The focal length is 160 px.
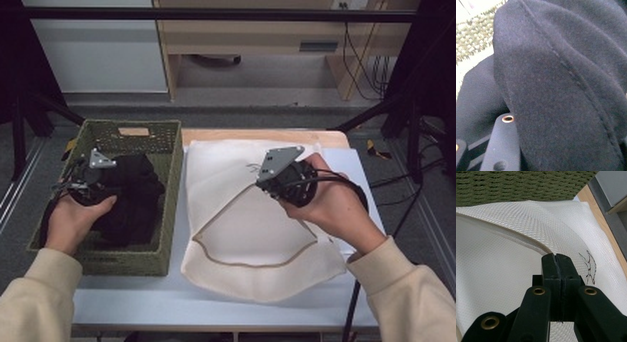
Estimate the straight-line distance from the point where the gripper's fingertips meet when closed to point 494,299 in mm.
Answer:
193

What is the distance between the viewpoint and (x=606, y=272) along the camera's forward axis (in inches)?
14.96

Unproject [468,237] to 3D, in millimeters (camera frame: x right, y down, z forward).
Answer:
(-134, -35, 284)

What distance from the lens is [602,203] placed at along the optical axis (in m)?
1.480

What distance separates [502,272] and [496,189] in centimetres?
15.8

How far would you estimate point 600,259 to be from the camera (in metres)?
0.388

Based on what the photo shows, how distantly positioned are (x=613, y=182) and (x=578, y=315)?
1.564 meters

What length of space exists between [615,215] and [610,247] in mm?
1314

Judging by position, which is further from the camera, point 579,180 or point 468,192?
point 579,180

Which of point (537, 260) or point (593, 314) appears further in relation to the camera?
point (537, 260)

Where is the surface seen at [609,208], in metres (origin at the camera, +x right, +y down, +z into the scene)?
(0.638, -0.451, 1.445)

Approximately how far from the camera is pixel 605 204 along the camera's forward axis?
4.800 feet

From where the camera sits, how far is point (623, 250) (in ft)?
4.580

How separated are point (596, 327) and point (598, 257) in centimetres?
35.8

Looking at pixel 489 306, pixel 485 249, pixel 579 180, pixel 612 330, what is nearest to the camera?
pixel 612 330

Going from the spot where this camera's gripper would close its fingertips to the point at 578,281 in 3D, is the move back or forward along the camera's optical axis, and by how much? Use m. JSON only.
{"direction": "back", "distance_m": 0.032}

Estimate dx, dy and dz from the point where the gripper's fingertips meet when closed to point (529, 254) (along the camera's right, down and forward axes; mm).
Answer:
(-33, -10, 205)

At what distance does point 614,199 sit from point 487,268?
144.4 centimetres

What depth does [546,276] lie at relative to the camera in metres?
0.083

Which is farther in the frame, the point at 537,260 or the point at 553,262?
the point at 537,260

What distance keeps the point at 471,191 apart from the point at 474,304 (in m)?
0.196

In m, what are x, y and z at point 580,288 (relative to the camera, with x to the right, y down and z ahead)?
(0.019, 0.016, 0.076)

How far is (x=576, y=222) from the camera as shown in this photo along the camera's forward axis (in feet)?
1.320

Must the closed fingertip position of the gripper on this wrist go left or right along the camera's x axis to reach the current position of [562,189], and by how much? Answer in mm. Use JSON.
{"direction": "right", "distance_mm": 42}

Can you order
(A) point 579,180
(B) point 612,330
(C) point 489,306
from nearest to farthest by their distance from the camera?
(B) point 612,330 < (C) point 489,306 < (A) point 579,180

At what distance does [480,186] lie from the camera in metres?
0.270

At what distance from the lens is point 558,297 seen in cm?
8.1
